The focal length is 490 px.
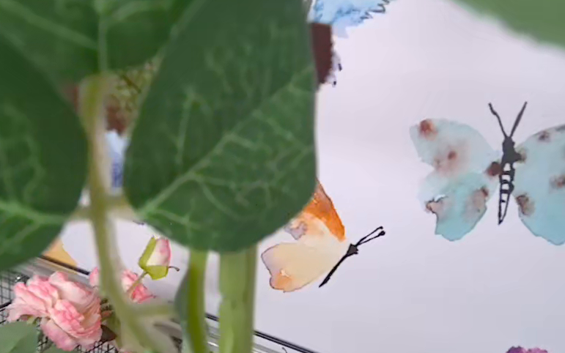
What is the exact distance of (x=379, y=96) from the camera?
17.60 inches

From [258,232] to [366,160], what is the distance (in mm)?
392

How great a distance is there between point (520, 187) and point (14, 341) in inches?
16.22

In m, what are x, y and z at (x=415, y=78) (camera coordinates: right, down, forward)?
(0.106, -0.071, 0.437)

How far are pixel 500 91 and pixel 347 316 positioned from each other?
214 mm

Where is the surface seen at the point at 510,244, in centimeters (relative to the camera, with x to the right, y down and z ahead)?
(18.2, 5.5, 42.5)

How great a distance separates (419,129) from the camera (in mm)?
438

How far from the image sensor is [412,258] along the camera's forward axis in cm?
44.7

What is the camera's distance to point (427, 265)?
0.444 meters

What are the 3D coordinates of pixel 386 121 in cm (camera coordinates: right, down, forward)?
(8.6, -4.1, 44.6)

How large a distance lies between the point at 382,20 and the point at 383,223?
159 mm

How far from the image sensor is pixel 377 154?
0.449 m

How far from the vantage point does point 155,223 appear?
0.212ft

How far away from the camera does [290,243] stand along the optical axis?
47.7 centimetres

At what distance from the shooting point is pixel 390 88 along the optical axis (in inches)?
17.46

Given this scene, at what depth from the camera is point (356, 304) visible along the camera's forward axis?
1.512 feet

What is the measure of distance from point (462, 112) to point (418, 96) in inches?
1.42
